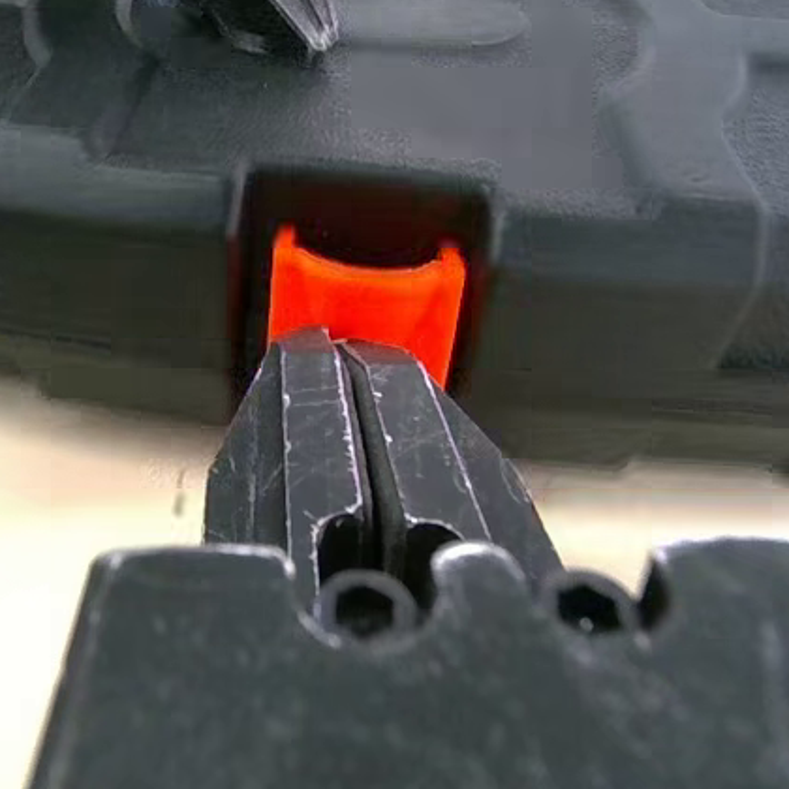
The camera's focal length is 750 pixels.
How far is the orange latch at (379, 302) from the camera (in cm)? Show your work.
Physical size ~ 2.8 cm
Endpoints: (271, 281), (460, 318)
Size in the image = sqrt((460 - 271)**2 + (318 - 281)**2) = 193 px
Distance = focal length * physical size / size in the image = 750 * 2.8 / 193 = 10.9 cm
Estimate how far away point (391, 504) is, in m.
0.064
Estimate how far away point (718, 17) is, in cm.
15.0
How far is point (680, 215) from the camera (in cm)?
10.4
